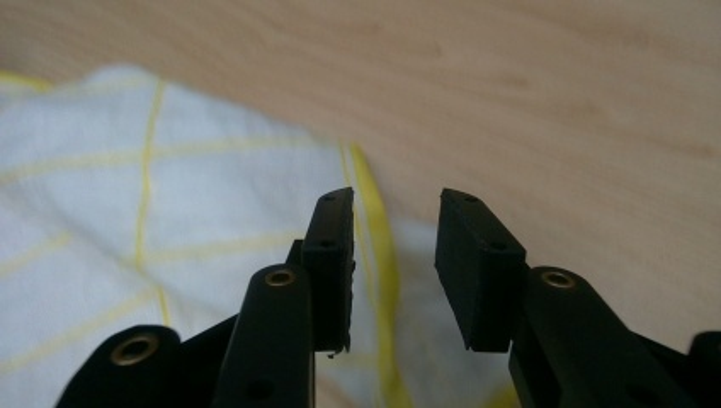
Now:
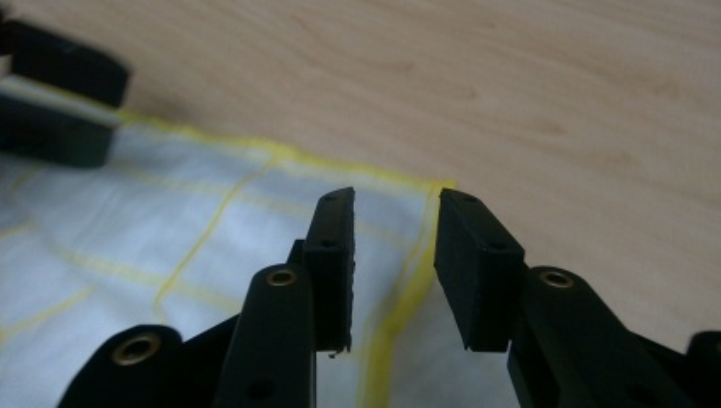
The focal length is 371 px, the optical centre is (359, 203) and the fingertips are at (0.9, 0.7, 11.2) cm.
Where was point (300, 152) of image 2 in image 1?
[265, 117]
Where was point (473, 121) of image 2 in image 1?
[438, 78]
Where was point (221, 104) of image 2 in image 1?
[187, 70]
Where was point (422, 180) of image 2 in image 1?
[385, 137]
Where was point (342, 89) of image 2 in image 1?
[308, 53]
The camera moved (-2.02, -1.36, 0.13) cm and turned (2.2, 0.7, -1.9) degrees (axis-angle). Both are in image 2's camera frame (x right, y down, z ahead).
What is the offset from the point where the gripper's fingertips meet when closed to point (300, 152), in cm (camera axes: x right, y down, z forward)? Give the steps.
In image 1: (265, 117)
Lens distortion: small
Corrected for the turn = (265, 117) rotated by (-2.2, -0.7, 1.9) degrees = (264, 129)
Parallax in x = 264 - 300 = -36 px
Pixels from centre = 264 - 359 = -95 px
Depth = (focal length × move right - pixels from centre × move ahead) / parallax = (371 × (-2.02) - (-95) × 0.13) / (-36) = (-749.42 - (-12.35)) / (-36) = -737.07 / (-36) = 20.5 cm
Right of the camera = (x - centre x) × depth / focal length = (300 - 359) × 20.5 / 371 = -3.3 cm
Down from the camera = (y - centre y) × depth / focal length = (152 - 203) × 20.5 / 371 = -2.8 cm
From the fingertips = (right, down, depth) - fingertips = (-3.3, -2.8, 20.5) - (0.9, 0.7, 11.2) = (-4.2, -3.5, 9.3) cm
Between the fingers? no
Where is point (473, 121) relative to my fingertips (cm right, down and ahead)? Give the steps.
In image 1: (438, 78)
Lens distortion: small
Corrected for the turn = (438, 78) rotated by (-2.2, -0.7, 1.9) degrees = (436, 97)
Parallax in x = 436 - 473 = -37 px
Pixels from centre = 436 - 359 = 77 px
Depth = (focal length × move right - pixels from centre × move ahead) / parallax = (371 × (-2.02) - 77 × 0.13) / (-37) = (-749.42 - 10.01) / (-37) = -759.43 / (-37) = 20.5 cm
Right of the camera = (x - centre x) × depth / focal length = (473 - 359) × 20.5 / 371 = 6.3 cm
Down from the camera = (y - centre y) × depth / focal length = (121 - 203) × 20.5 / 371 = -4.5 cm
From the fingertips = (right, down, depth) - fingertips = (6.3, -4.5, 20.5) - (0.9, 0.7, 11.2) = (5.4, -5.2, 9.3) cm
Between the fingers? no
